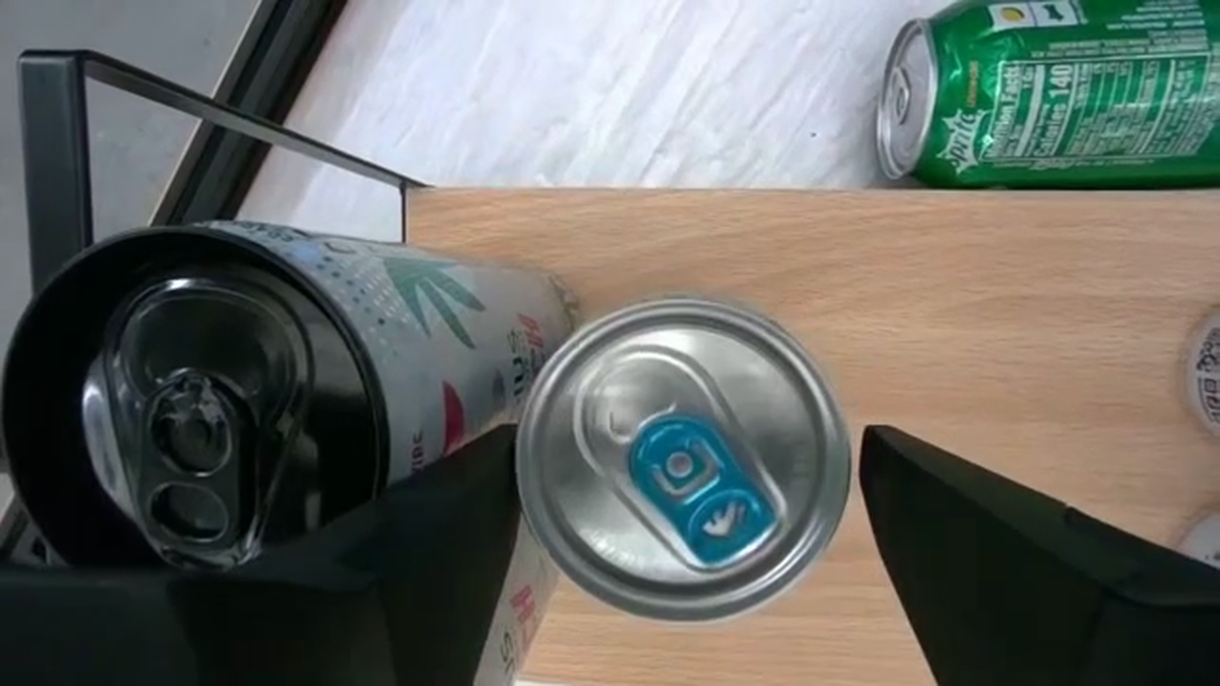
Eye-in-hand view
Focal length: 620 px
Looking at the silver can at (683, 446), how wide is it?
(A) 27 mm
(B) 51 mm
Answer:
(B)
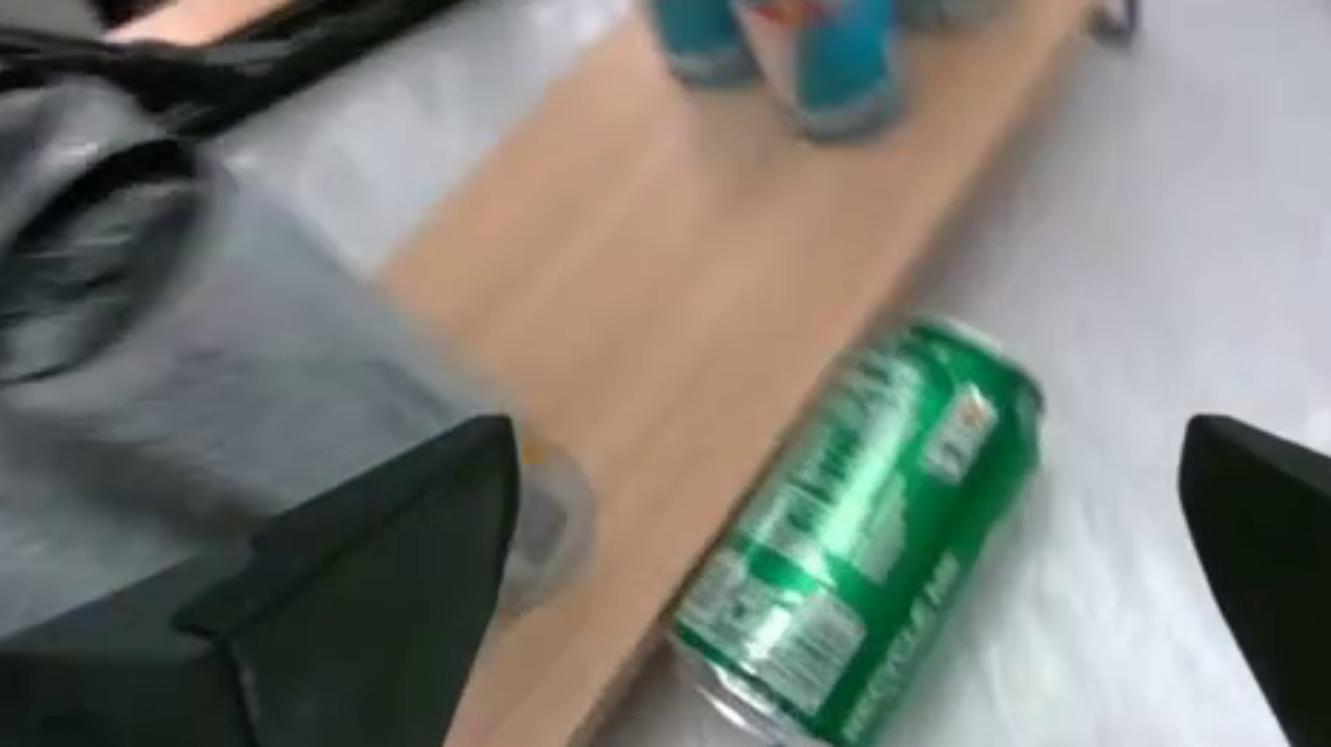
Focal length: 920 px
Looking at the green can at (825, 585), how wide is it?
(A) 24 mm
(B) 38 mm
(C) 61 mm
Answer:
(C)
